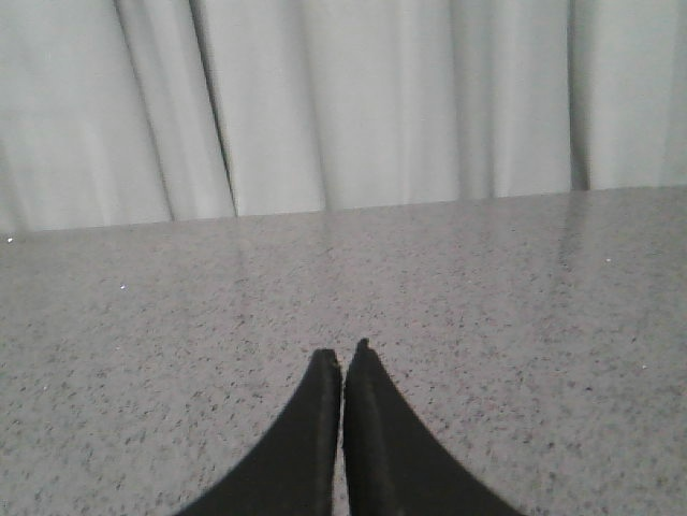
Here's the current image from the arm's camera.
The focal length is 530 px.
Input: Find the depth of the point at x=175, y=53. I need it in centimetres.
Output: About 53.4 centimetres
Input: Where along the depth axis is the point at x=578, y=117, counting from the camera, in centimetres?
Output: About 62.2 centimetres
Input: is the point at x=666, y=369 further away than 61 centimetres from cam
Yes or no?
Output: No
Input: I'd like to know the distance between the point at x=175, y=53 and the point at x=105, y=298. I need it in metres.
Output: About 0.257 metres
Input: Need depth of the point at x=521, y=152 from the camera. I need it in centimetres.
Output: About 59.9 centimetres
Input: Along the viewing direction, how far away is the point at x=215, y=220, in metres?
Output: About 0.594 metres
